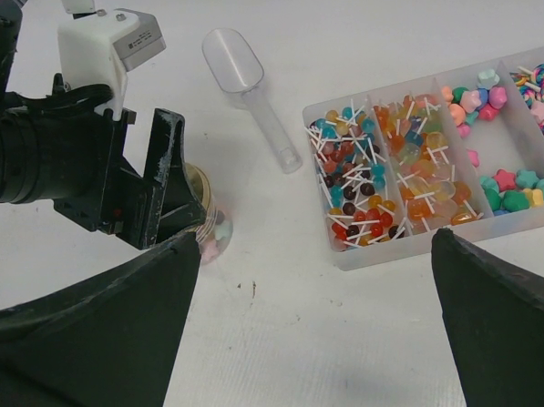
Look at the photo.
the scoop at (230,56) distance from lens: 51.5 cm
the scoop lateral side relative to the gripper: left
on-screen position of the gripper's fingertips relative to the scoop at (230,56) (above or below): below
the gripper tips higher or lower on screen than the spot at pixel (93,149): lower
